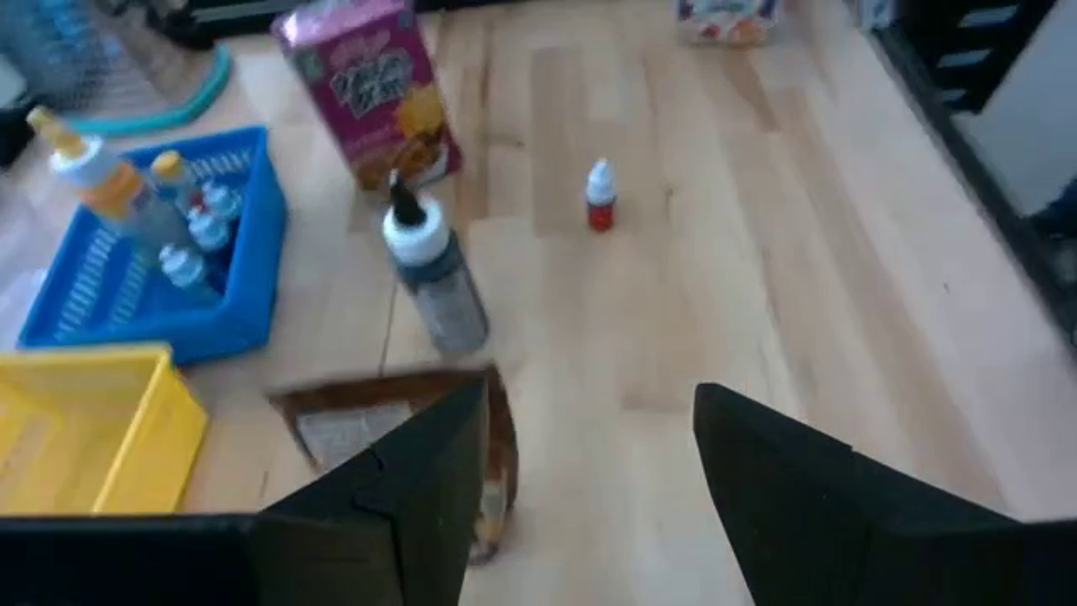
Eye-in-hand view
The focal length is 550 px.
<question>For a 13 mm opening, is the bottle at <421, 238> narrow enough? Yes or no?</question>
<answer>no</answer>
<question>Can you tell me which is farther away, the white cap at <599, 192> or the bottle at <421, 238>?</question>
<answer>I think the white cap.</answer>
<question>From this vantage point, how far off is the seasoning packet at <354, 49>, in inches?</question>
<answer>About 11.8 in from the camera.</answer>
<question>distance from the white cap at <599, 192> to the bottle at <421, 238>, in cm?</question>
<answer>Roughly 13.0 cm.</answer>
